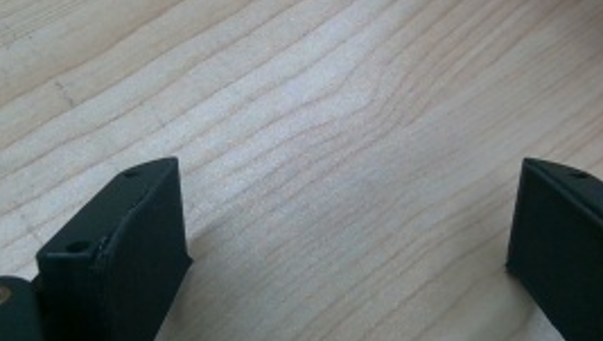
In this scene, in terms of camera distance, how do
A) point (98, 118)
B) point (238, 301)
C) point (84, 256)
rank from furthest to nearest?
point (98, 118) → point (238, 301) → point (84, 256)

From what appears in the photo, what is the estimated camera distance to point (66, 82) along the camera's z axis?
0.128 meters

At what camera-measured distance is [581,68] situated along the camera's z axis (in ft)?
0.428

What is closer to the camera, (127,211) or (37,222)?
(127,211)

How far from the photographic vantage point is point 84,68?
0.426 ft

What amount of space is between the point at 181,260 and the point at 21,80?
0.068 m

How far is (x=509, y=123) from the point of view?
12.2 cm

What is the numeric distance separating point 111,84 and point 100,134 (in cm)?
1.5

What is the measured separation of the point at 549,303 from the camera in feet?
0.266

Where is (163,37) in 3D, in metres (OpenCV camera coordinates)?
(-0.037, -0.036, 0.135)

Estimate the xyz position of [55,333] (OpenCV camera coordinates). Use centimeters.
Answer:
(-3.3, 2.2, 6.6)

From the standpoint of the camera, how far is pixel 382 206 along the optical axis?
0.367ft

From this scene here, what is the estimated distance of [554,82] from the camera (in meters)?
0.128

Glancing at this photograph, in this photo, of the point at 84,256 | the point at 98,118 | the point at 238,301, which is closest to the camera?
the point at 84,256

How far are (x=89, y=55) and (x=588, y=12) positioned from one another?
0.140 metres

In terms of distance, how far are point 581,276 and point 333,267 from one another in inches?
1.91

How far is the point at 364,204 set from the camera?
0.112m

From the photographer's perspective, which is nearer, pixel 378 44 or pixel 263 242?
pixel 263 242

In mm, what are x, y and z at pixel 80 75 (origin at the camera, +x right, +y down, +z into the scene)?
(-57, -25, 129)

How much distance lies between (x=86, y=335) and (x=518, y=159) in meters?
0.100

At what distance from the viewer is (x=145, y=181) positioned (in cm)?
8.2

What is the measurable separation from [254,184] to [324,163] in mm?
17

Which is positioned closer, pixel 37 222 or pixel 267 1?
pixel 37 222
